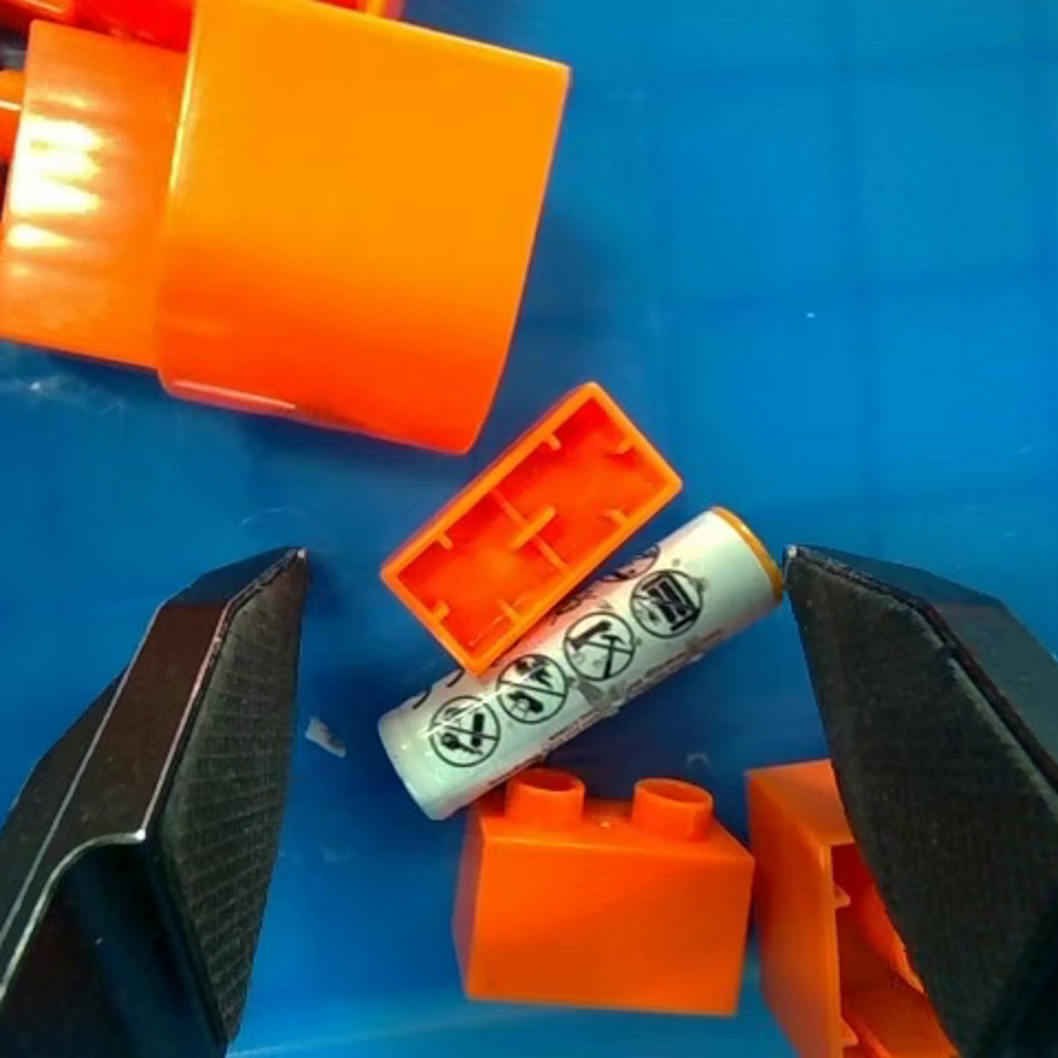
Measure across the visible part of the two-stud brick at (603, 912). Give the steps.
Physical size ≈ 2.4 cm
Edge pixels: (596, 1006), (612, 800)
Size in the image = √((612 - 596)² + (1006 - 800)²) = 207 px
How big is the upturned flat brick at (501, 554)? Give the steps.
Physical size ≈ 3.2 cm
Edge pixels: (425, 625), (638, 430)
Size in the image = √((638 - 425)² + (625 - 430)²) = 289 px
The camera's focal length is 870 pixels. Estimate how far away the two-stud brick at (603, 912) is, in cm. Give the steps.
Depth = focal length · physical size / size in the image = 870 · 2.4 / 207 = 10.1 cm
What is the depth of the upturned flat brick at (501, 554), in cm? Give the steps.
Depth = focal length · physical size / size in the image = 870 · 3.2 / 289 = 9.6 cm
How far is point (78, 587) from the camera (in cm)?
10.2
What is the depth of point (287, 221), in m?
0.072
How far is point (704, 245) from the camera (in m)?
0.108
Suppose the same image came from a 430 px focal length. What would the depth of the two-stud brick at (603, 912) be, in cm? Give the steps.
Depth = focal length · physical size / size in the image = 430 · 2.4 / 207 = 5.0 cm
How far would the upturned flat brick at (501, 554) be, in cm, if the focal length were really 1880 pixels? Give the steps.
Depth = focal length · physical size / size in the image = 1880 · 3.2 / 289 = 20.8 cm
